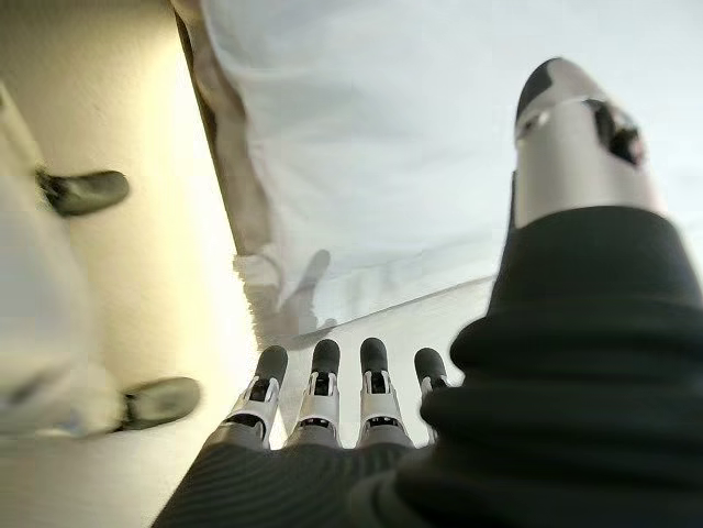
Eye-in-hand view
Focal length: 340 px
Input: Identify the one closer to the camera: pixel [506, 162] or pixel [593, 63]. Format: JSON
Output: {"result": "pixel [506, 162]"}
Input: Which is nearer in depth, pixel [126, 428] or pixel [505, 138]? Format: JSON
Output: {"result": "pixel [505, 138]"}
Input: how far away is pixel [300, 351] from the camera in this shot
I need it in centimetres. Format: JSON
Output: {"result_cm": 36}
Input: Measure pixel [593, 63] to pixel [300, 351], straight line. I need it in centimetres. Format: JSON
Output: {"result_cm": 48}
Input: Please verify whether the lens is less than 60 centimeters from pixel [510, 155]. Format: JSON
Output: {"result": true}
